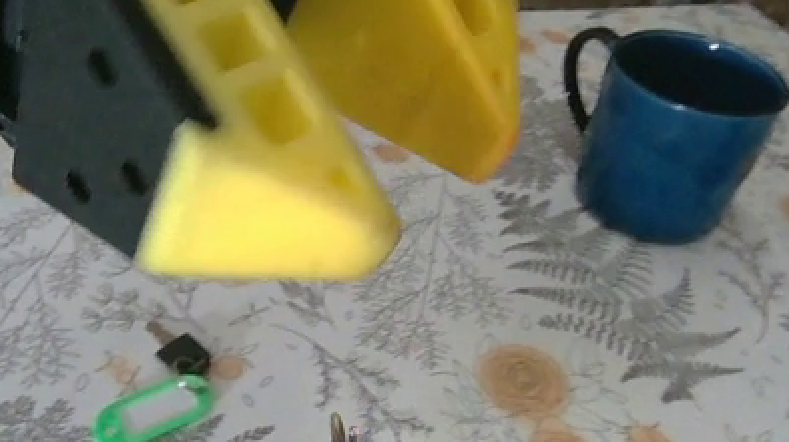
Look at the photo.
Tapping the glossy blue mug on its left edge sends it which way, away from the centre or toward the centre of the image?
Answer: Away from the centre.
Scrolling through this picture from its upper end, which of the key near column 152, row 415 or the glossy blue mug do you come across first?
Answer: The glossy blue mug.
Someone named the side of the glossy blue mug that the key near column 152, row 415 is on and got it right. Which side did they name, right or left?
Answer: Left.
